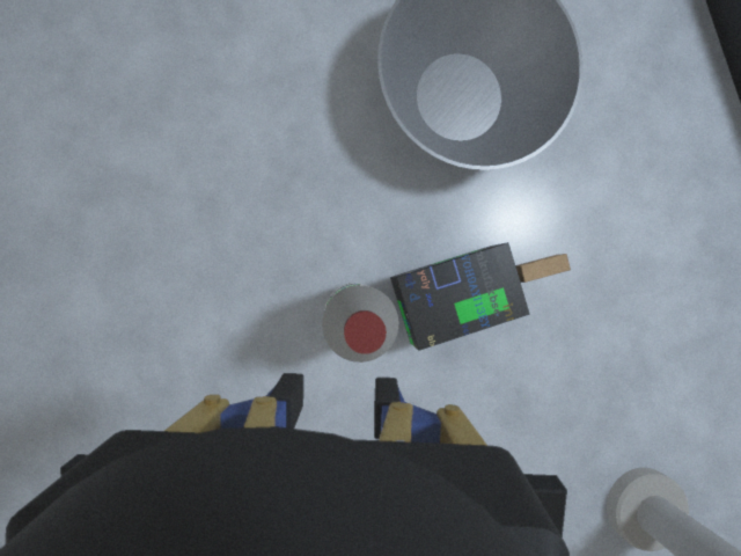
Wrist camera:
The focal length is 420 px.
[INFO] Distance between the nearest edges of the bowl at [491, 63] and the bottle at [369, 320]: 137 millimetres
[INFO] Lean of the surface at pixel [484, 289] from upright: 90°
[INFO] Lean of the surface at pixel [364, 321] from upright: 90°
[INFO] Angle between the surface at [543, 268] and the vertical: 89°
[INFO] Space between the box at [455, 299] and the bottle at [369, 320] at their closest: 18 millimetres
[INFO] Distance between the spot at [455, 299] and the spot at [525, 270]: 95 millimetres
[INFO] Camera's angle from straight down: 5°
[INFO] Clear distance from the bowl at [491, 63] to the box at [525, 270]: 115 millimetres
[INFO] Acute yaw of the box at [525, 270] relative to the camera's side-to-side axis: 15°
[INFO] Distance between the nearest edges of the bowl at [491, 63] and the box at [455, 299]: 78 millimetres
